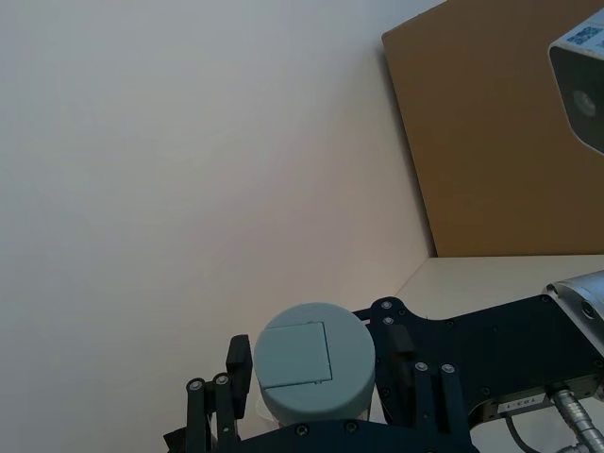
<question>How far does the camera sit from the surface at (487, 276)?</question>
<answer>That's 733 mm.</answer>
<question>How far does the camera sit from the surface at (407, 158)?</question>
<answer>That's 891 mm.</answer>
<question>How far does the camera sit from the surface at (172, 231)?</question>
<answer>That's 448 mm.</answer>
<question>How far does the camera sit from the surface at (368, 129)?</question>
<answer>That's 780 mm.</answer>
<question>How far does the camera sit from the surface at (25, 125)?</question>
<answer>That's 351 mm.</answer>
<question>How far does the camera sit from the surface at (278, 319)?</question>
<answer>That's 168 mm.</answer>
